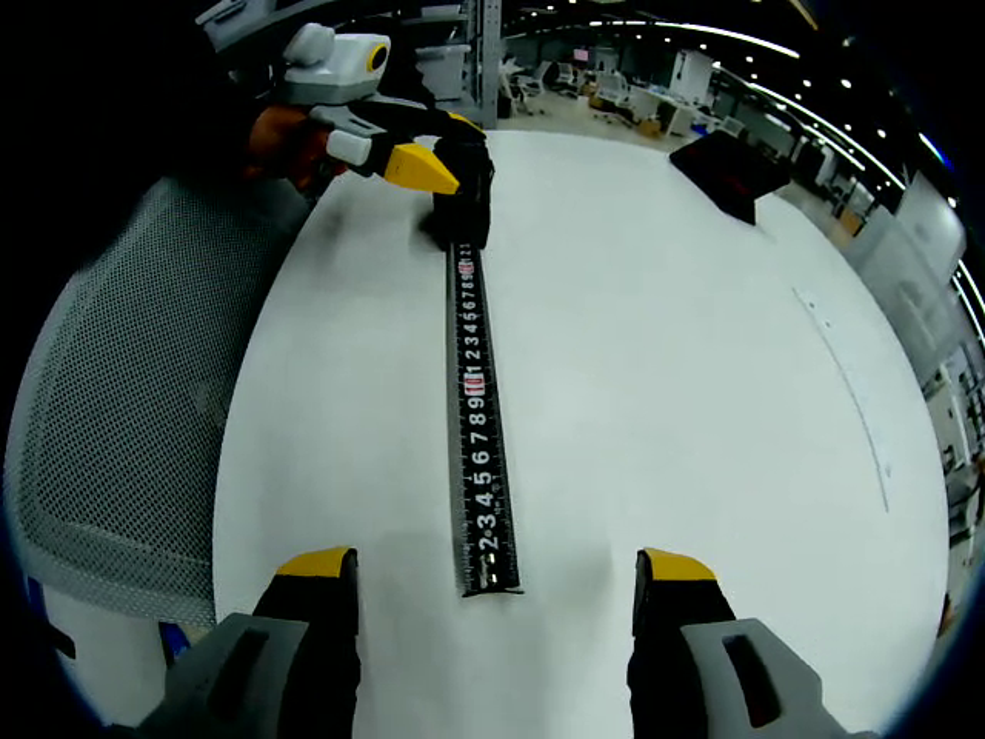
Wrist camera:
Looking at this photo, what's the depth of the blade? Answer in a sentence. -> It's roughly 170 millimetres from the lens.
How wide does the hand have to open to take the blade? Tell me briefly. -> Around 26 millimetres across.
